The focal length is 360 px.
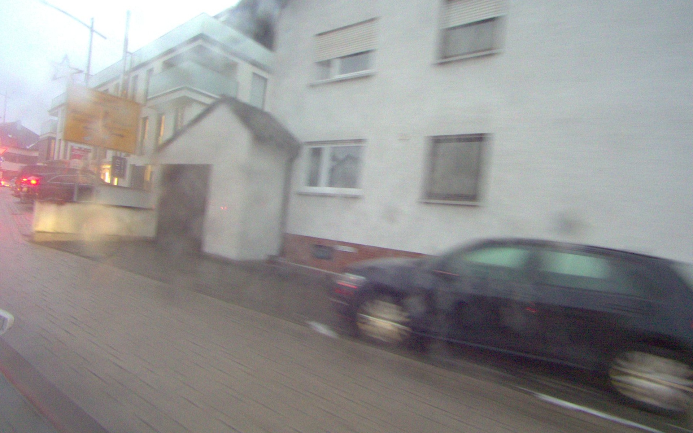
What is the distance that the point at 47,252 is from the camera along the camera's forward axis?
7.34 m

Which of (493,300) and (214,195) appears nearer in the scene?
(493,300)

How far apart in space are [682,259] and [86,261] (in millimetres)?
9951

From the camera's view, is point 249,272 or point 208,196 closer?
point 249,272

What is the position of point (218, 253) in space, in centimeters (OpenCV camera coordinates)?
(-323, 65, 890)

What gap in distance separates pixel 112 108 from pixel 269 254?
239 inches

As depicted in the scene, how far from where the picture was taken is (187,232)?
9934 millimetres

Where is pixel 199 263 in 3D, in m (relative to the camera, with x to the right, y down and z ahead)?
(-3.29, 0.80, 7.87)

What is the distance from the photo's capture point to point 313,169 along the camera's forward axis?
9840mm

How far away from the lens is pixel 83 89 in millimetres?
9517

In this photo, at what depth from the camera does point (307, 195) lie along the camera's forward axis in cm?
925

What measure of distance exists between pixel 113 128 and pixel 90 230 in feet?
9.42

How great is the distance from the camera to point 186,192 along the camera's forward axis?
1005 centimetres

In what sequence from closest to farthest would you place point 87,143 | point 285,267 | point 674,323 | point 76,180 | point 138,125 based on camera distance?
point 674,323, point 285,267, point 87,143, point 138,125, point 76,180

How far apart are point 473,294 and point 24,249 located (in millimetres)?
8733

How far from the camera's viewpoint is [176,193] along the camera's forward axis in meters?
10.4

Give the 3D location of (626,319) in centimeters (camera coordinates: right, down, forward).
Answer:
(258, 83, 331)

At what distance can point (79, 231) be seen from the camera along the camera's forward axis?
362 inches

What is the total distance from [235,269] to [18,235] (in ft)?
19.3

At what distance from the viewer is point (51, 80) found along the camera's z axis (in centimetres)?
896

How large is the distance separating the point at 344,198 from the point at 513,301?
17.7ft

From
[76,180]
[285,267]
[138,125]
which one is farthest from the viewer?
[76,180]

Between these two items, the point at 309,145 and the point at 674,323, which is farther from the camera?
the point at 309,145
